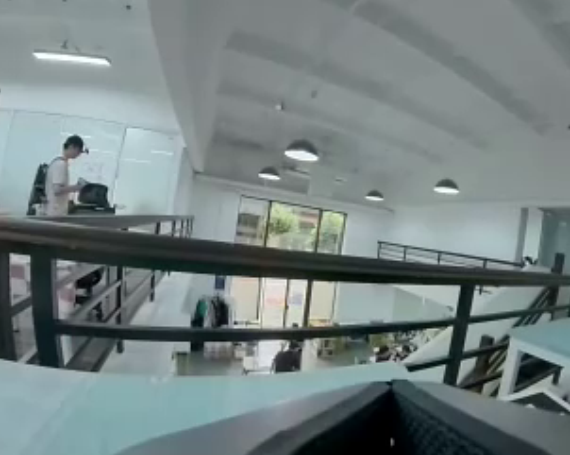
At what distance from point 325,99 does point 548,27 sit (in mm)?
3483

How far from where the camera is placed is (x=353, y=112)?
16.199 feet

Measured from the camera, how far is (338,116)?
17.021 feet

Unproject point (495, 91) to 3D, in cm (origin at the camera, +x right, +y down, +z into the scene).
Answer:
(296.5, -216.6, 326.2)

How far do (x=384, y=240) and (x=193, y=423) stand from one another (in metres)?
6.41

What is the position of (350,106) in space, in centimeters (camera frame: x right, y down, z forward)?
(104.2, -214.4, 476.9)

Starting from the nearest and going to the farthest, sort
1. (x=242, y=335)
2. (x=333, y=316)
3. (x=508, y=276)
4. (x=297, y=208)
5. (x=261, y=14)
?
(x=242, y=335)
(x=508, y=276)
(x=261, y=14)
(x=297, y=208)
(x=333, y=316)

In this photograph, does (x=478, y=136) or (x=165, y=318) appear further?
(x=478, y=136)

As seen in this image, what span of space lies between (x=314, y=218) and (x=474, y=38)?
14.804ft

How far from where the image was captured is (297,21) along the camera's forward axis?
3210 mm

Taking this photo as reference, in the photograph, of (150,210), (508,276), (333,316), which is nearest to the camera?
(508,276)

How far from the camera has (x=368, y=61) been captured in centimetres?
363.4

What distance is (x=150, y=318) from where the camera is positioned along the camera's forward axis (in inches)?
102.16

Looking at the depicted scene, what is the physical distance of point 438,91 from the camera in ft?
12.47

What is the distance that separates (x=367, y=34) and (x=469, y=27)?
124.3 cm

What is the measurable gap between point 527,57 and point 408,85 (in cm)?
181.7

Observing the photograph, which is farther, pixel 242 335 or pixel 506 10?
pixel 506 10

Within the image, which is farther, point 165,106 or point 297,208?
point 297,208

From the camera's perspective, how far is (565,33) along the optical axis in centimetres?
172.4

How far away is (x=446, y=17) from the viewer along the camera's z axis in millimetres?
2447

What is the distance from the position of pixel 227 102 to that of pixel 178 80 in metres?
3.30

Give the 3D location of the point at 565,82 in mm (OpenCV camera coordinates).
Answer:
(3534, -2140, 2377)

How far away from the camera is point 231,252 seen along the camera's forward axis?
0.76m
